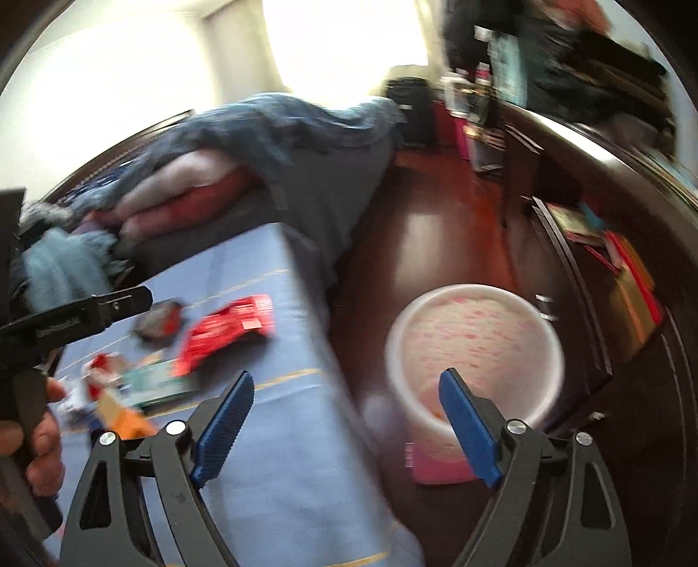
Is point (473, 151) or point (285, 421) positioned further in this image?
point (473, 151)

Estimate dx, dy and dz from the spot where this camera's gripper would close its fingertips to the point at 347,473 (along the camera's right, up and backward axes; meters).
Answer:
(0.001, -0.081, -0.024)

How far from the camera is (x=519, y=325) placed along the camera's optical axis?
326 mm

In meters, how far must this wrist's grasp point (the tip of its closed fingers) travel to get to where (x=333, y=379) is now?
0.11

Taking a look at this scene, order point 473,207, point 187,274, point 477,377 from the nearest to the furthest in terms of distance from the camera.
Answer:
point 187,274 < point 477,377 < point 473,207

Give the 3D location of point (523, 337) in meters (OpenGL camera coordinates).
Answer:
(0.261, -0.055, -0.324)

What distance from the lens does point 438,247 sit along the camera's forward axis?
1129mm

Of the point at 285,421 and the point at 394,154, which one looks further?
the point at 394,154

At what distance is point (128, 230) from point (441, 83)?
270.9cm

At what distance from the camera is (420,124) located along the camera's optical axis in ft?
6.68

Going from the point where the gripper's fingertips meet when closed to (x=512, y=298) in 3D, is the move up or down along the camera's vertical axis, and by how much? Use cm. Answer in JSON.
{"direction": "up", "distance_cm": 3.9}

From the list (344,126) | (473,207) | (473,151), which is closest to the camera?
(344,126)

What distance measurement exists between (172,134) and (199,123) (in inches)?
4.90

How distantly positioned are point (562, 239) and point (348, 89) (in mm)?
2747

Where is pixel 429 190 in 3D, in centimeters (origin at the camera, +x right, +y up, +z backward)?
(54.7, 70.3, -155.2)

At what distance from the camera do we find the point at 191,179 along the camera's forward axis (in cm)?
43.5

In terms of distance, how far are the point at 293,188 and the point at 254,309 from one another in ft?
1.55

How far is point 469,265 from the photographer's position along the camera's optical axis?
1.01 metres

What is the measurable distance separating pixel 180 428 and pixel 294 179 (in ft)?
2.20

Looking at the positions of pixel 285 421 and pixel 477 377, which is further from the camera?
pixel 477 377

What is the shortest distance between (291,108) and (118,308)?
2.192ft

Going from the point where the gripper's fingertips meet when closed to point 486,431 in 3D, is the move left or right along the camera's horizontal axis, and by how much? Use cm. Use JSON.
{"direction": "right", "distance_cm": 4.4}

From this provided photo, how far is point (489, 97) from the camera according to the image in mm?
978

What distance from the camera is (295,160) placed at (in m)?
0.63

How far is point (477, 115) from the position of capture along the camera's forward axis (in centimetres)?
112.3

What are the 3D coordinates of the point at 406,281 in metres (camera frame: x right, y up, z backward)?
(0.239, 0.071, -1.017)

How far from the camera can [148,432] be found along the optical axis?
17.1 centimetres
